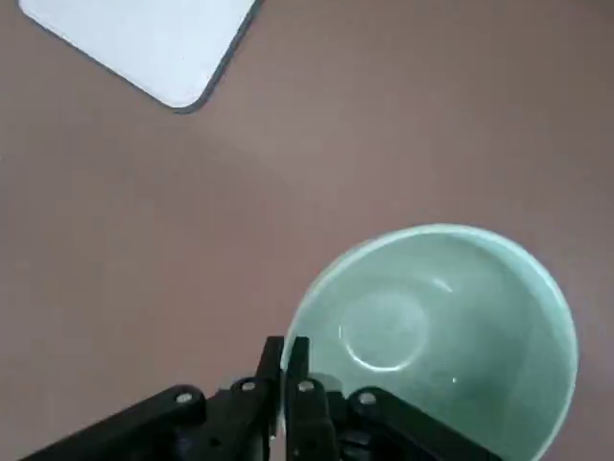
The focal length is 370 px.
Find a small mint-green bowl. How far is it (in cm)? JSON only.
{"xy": [442, 316], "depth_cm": 18.1}
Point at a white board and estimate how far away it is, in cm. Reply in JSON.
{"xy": [169, 47], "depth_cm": 47.5}
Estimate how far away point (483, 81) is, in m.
0.421
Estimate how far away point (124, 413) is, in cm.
9.6
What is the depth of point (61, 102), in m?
0.509
